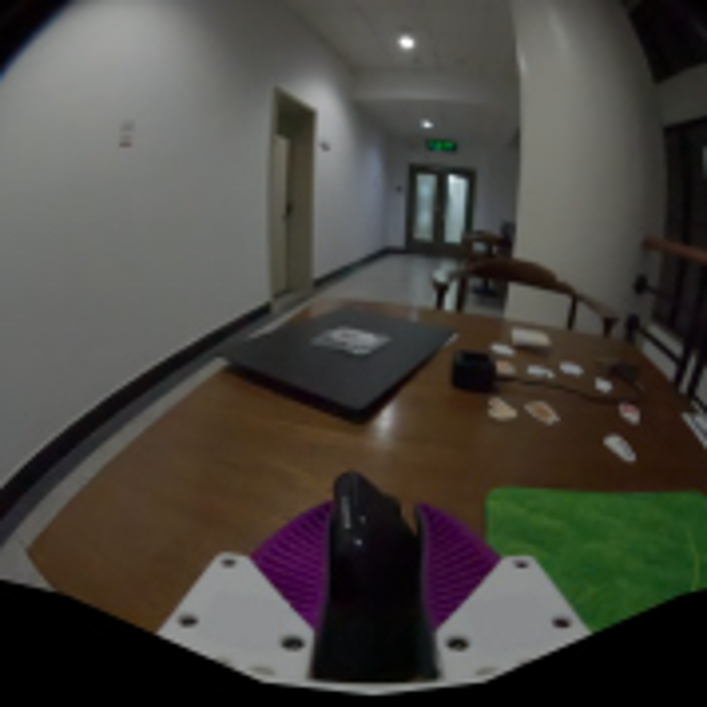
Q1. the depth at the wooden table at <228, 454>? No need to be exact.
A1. 28 cm

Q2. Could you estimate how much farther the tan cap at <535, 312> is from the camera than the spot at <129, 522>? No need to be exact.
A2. tan cap not found

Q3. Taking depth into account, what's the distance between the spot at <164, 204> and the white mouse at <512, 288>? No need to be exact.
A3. not in this picture

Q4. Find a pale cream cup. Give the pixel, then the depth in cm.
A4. not found

